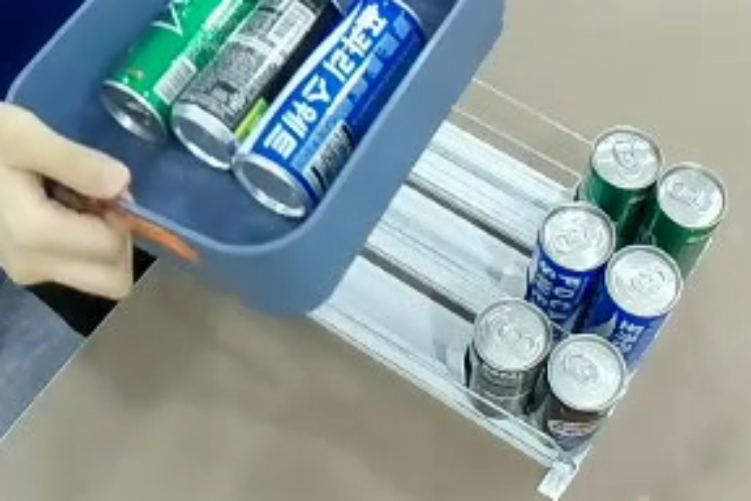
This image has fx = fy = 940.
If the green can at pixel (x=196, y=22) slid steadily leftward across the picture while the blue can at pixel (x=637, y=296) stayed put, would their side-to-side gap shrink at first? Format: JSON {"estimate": "no"}
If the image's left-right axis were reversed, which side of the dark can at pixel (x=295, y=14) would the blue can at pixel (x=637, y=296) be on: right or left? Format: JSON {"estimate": "left"}
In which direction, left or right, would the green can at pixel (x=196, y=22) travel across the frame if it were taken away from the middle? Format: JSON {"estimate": "left"}
